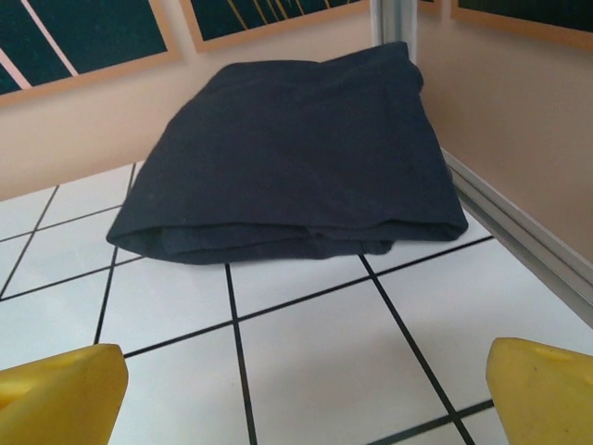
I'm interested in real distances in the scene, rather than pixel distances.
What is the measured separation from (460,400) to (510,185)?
0.232 m

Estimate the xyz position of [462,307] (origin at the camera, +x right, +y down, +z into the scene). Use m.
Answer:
(0.102, 0.050, 0.224)

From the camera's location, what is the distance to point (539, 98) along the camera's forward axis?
0.280 m

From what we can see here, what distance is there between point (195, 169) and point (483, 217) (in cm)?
23.7

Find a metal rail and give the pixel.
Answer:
(520,241)

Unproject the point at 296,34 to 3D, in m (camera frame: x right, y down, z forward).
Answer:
(0.000, -0.233, 0.443)

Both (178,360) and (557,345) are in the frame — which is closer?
(557,345)

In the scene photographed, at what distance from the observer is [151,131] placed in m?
0.462

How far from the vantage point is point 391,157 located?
259 millimetres

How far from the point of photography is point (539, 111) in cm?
28.3

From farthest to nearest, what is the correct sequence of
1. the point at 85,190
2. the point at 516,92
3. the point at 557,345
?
the point at 85,190
the point at 516,92
the point at 557,345

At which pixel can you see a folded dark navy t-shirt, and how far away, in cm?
(296,158), 26.2 cm

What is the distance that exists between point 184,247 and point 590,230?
11.59 inches

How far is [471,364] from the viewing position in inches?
7.71

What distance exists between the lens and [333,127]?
28.0cm

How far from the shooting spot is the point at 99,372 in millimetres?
83

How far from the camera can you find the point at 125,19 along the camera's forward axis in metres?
0.396

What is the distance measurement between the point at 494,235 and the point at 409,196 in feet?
0.314

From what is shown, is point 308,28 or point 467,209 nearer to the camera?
point 467,209
